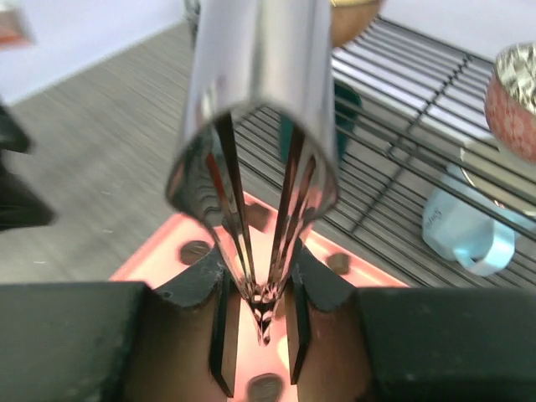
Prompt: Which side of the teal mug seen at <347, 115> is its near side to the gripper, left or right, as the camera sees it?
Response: left

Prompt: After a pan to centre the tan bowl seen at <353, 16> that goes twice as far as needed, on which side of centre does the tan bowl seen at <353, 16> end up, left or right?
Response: left

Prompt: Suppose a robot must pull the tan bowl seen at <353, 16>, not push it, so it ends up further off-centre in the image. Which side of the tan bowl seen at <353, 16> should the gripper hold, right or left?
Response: right

